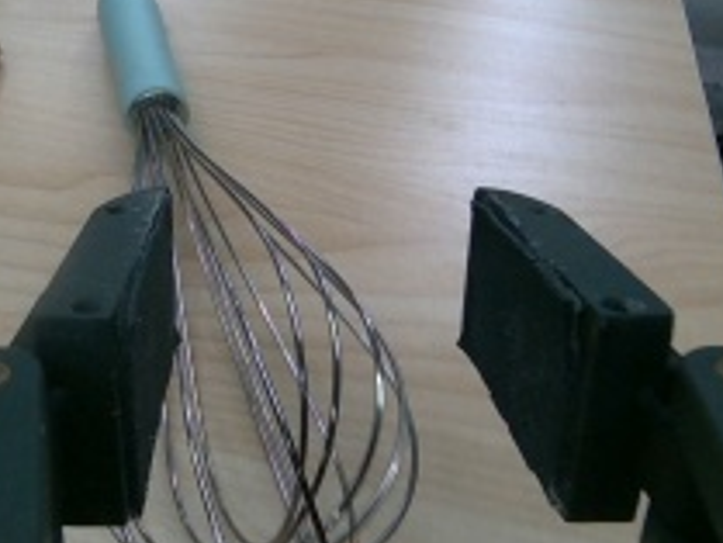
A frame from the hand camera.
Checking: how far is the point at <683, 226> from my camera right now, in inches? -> 9.7
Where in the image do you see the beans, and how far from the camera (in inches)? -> Not in this picture
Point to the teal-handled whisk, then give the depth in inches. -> <240, 240>, 8.8 in
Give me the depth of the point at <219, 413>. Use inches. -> 7.2
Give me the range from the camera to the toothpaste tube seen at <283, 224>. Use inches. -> No toothpaste tube in this image
